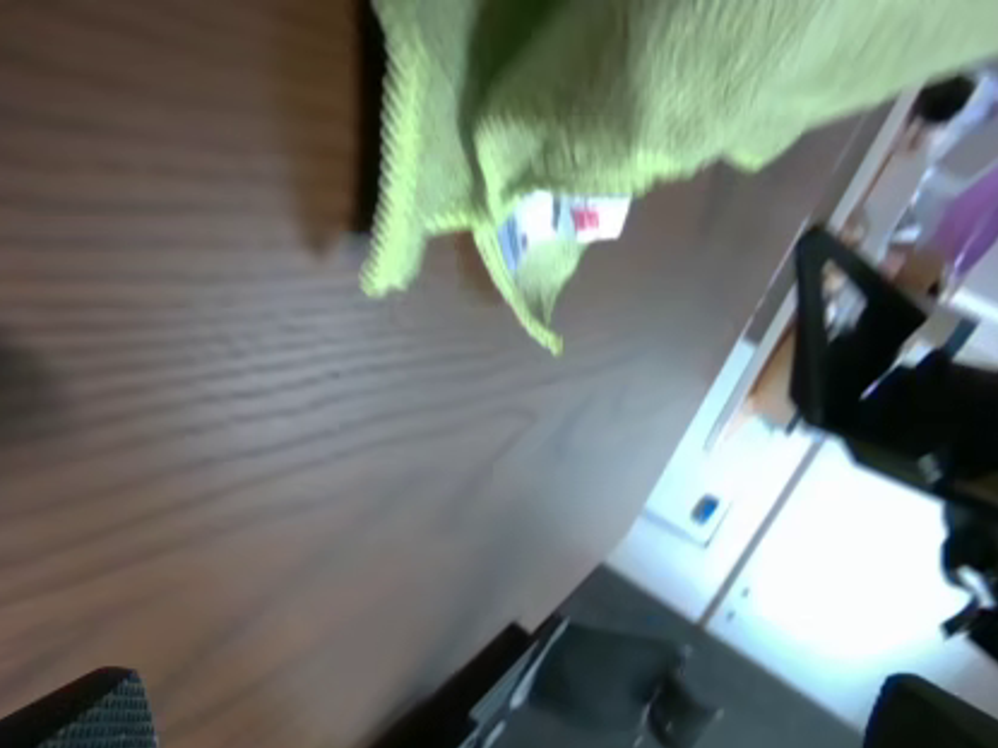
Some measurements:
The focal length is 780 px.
Q1. How far forward must the end effector still travel before its fingertips draw level with the cloth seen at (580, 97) in inches?
A1. Approximately 2 inches.

Q2. Tell me which way, left or right, the TCP should go for the cloth.
A2. I'm going with right.

